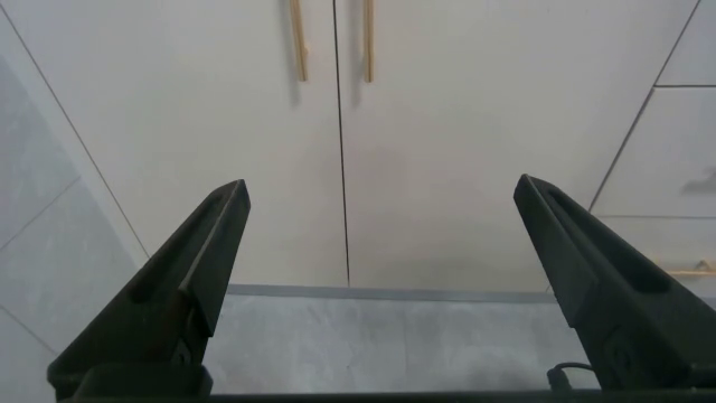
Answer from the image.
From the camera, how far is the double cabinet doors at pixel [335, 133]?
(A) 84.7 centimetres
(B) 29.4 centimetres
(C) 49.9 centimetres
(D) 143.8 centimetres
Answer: C
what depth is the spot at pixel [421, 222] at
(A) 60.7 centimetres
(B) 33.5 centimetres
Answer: A
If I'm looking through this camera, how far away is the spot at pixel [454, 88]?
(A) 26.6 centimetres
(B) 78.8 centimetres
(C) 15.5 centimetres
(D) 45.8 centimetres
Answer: D
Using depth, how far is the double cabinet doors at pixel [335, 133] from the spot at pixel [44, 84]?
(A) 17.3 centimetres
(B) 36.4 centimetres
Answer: B
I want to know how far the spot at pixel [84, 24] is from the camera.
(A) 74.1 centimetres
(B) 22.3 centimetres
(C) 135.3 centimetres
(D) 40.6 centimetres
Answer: D
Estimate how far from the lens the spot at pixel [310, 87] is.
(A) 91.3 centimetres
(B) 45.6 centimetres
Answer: B
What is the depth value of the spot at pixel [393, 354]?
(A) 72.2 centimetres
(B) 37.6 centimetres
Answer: A
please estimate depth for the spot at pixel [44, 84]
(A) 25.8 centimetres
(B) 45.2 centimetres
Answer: B
